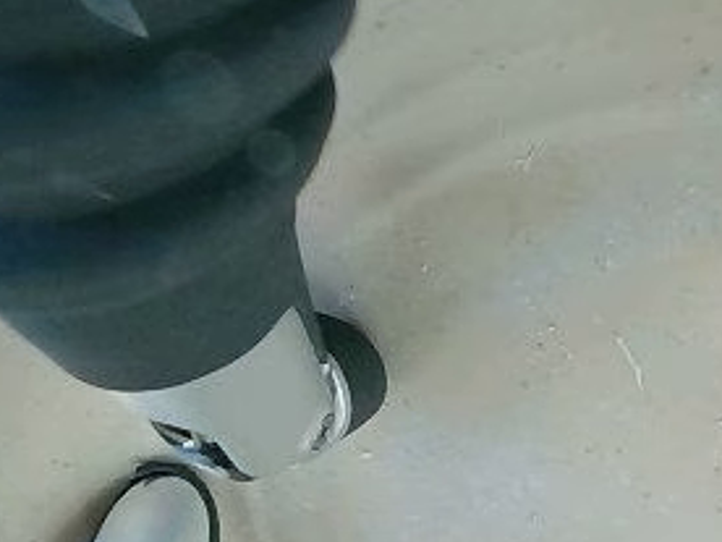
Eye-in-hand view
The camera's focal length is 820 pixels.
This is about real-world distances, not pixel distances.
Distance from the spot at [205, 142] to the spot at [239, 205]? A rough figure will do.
8 millimetres
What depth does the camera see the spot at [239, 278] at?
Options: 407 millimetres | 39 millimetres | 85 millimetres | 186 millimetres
85 millimetres
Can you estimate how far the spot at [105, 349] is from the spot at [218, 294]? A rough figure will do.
13 millimetres
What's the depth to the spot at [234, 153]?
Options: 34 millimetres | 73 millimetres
73 millimetres
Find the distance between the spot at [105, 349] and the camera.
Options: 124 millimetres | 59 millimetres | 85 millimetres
85 millimetres
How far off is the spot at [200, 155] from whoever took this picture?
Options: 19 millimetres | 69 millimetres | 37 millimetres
69 millimetres
